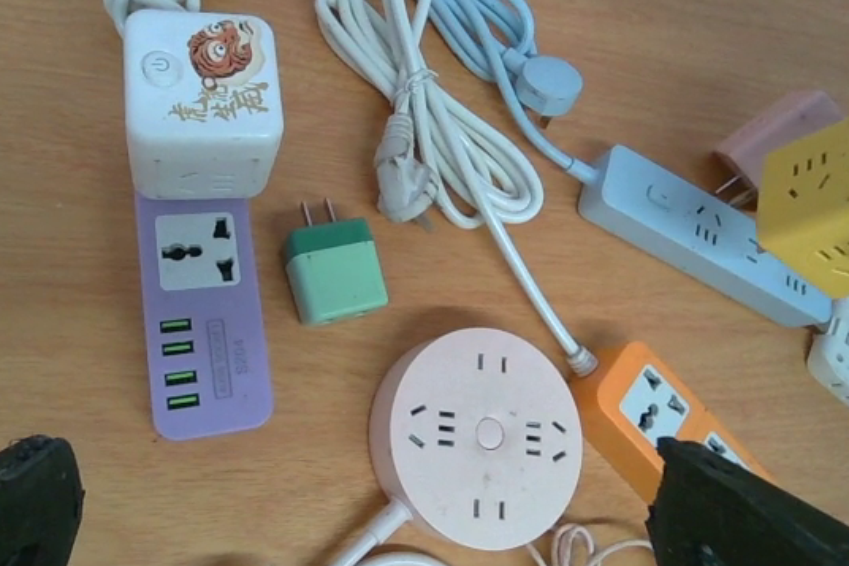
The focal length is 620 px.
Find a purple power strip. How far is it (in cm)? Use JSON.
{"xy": [209, 374], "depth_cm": 25.5}
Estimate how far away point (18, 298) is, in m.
0.27
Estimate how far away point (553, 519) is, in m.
0.28
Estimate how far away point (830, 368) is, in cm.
38.6
